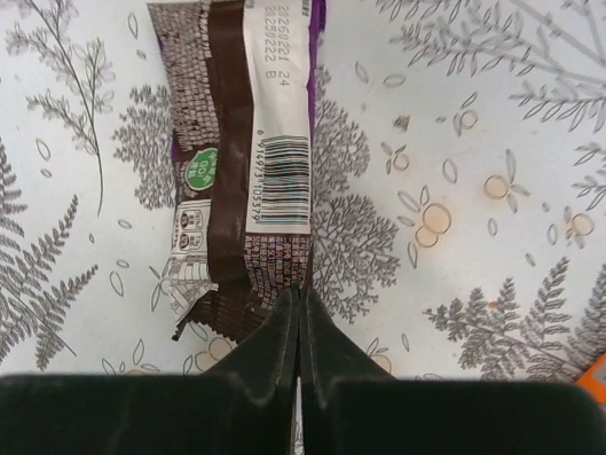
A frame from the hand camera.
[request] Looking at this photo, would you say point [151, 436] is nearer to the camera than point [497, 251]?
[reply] Yes
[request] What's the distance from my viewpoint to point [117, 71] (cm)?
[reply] 17.2
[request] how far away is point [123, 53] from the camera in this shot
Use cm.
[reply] 17.2
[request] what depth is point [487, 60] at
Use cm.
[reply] 16.2
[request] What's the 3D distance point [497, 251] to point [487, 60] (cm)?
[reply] 6.9
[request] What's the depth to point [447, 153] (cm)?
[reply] 16.4
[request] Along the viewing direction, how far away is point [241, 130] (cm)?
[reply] 15.2
